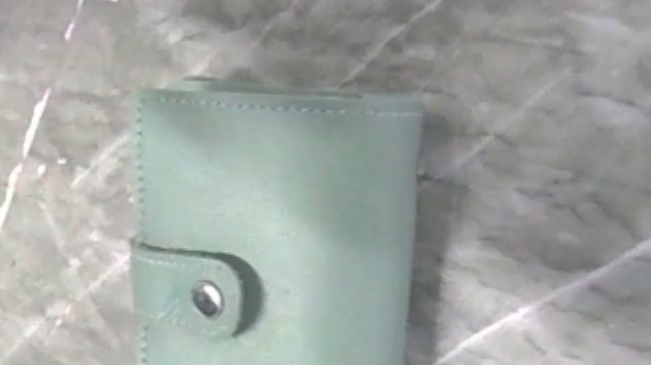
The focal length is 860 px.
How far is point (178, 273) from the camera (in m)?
0.223
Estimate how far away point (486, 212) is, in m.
0.209
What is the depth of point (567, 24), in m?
0.192
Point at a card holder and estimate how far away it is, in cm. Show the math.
Pixel: (273, 247)
Opposite edges: (134, 285), (408, 305)
Span in the image = √((408 − 134)² + (305 − 285)²) = 275 px
Actual span ≈ 7.3 cm
Depth = focal length × actual span ÷ span in the image = 860 × 7.3 ÷ 275 = 22.8 cm
